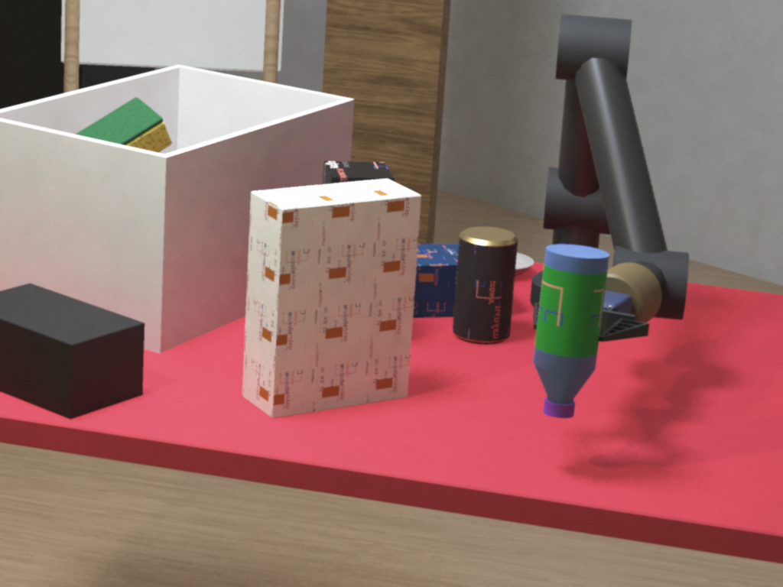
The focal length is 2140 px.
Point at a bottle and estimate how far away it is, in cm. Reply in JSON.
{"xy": [569, 322], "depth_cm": 201.7}
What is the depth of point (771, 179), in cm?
492.3
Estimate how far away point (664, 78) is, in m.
5.06
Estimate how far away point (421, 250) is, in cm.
253.4
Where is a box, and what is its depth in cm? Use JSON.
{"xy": [67, 352], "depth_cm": 211.1}
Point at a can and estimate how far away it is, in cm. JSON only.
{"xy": [485, 285], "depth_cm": 239.7}
